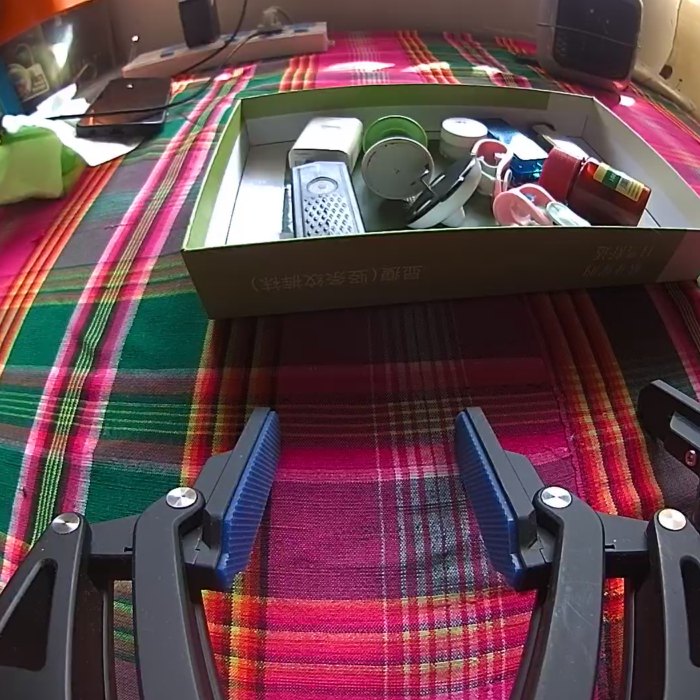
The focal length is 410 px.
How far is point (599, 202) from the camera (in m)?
0.17
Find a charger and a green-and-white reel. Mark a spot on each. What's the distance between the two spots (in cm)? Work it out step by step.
Charger: pixel (199, 21), depth: about 36.9 cm
Green-and-white reel: pixel (397, 163), depth: about 18.4 cm
Difference in the image plane: about 34.9 cm
Depth difference = 36.9 - 18.4 = 18.5 cm
Straight-line distance = sqrt(difference in the image plane^2 + depth difference^2) = sqrt(34.9^2 + 18.5^2) = 39.5 cm
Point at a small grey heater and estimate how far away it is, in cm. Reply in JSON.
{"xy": [590, 23], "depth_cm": 30.5}
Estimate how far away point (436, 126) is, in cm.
24.4
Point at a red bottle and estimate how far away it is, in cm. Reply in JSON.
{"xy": [593, 183], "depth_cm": 17.2}
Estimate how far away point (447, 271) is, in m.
0.14
